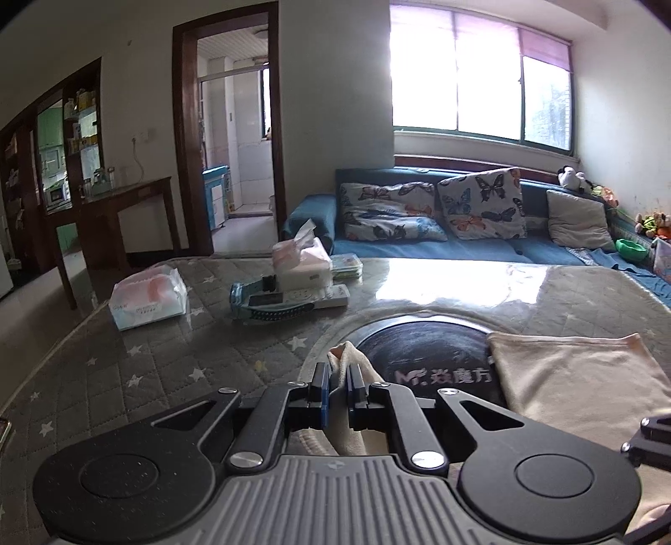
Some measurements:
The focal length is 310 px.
Q: Please report the distance between the lens and pixel 469,437. Reply in plain English.
A: Maybe 69 millimeters.
Q: Quick check: how far is pixel 467,390 from pixel 458,77? Reply in plain English.
A: Somewhere around 3013 millimeters.
Q: Is it pixel 181,322 or pixel 458,77 that's farther from the camera? Reply in plain English.
A: Pixel 458,77, I'd say.
Q: Of pixel 467,390 and pixel 357,318, which lies nearer to the camera? Reply in plain English.
A: Pixel 467,390, I think.
Q: Which is the more distant of pixel 599,390 and pixel 147,353? Reply in plain English.
A: Pixel 147,353 sits farther back.
Q: Say how far pixel 147,353 is from pixel 469,437. Reply in plain English.
A: They're about 420 millimeters apart.
